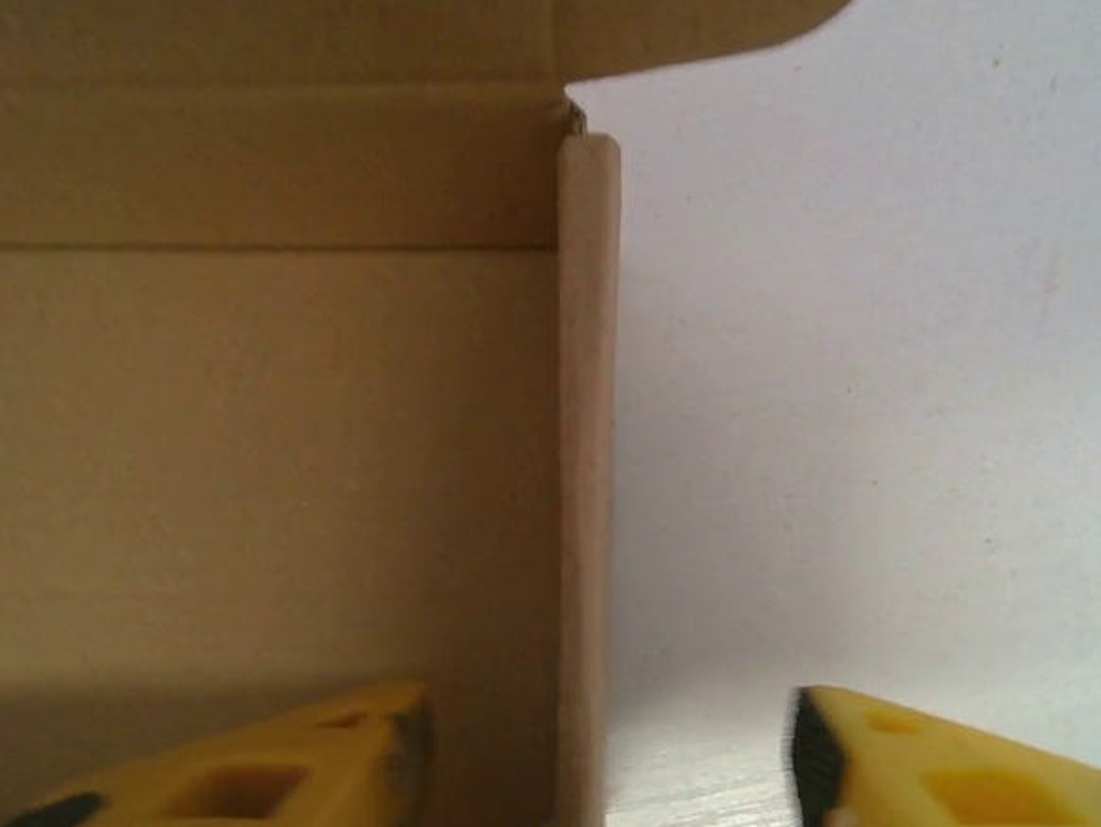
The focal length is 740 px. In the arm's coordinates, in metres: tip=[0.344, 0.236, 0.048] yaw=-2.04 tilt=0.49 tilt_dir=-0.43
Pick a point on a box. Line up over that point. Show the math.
Box: at (284, 470)
Where the gripper would land: (620, 667)
Offset right in the image: about -0.054 m
Offset up in the image: about 0.033 m
Image right, in the arm's axes = (cos(yaw), sin(yaw)) = (cos(-2.04), sin(-2.04)) = (-0.452, -0.892)
Image up, in the arm's axes = (-sin(yaw), cos(yaw)) = (0.892, -0.452)
Move = offset right * image right + offset up * image up = -0.054 * (-0.452, -0.892) + 0.033 * (0.892, -0.452) = (0.054, 0.033) m
New position = tip + move = (0.344, 0.236) + (0.054, 0.033) = (0.398, 0.269) m
Length of the move = sqrt(0.054^2 + 0.033^2) = 0.063 m
Lined up already (within 0.02 m)? 0.063 >= 0.02, so no
